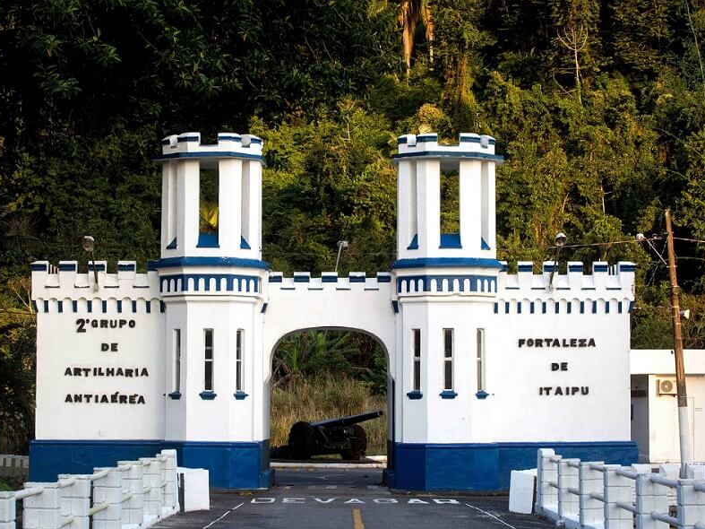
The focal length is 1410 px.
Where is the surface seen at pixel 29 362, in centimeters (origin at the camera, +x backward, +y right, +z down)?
(-5199, -1197, 363)

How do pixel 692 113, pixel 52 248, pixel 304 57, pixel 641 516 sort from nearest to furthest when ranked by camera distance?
1. pixel 641 516
2. pixel 304 57
3. pixel 692 113
4. pixel 52 248

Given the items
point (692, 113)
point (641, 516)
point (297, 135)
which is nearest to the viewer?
point (641, 516)

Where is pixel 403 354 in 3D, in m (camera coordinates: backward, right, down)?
(-32.33, 1.17, 2.06)

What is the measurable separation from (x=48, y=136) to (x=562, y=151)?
3671 cm

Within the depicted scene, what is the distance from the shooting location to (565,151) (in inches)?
2470

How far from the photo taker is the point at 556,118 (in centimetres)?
6267

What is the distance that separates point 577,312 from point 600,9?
41.0 meters

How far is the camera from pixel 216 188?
192 ft

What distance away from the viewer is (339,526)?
2147cm

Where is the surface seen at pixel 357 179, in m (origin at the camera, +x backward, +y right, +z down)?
(-60.46, 0.23, -3.63)

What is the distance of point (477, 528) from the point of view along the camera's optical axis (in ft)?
70.1

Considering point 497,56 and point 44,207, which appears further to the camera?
point 497,56

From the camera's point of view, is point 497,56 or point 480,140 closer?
point 480,140

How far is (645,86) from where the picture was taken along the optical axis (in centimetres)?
6586

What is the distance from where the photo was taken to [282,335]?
33001 mm

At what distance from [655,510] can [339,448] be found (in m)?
28.9

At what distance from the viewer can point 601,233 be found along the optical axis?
57.4m

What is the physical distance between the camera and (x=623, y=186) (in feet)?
202

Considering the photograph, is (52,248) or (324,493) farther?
(52,248)

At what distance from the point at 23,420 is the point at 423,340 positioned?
21.7m

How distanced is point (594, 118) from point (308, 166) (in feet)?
42.0

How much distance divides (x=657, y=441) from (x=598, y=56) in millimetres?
28030
